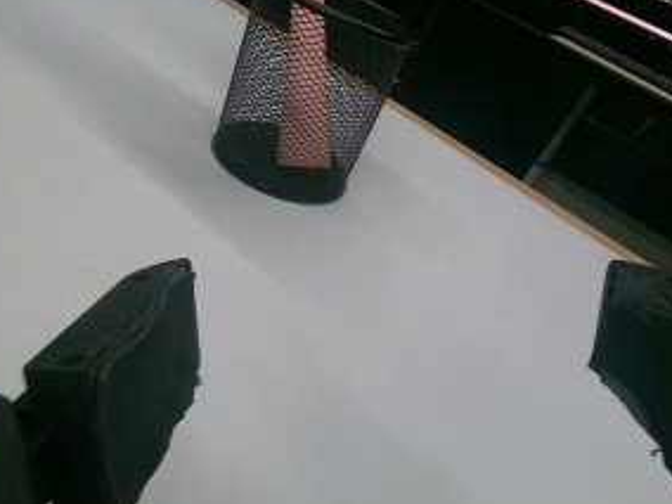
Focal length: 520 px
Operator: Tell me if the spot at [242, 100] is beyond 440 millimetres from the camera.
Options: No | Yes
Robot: No
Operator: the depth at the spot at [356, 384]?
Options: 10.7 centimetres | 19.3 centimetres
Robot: 19.3 centimetres
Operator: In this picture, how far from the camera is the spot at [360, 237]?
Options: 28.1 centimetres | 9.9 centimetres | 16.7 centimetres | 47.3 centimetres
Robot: 28.1 centimetres
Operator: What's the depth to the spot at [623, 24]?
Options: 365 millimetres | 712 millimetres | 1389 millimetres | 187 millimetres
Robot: 1389 millimetres
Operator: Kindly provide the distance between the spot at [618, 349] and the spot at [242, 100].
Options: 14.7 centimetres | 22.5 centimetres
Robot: 22.5 centimetres
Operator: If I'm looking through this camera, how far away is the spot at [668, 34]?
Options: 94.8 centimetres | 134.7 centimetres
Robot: 134.7 centimetres
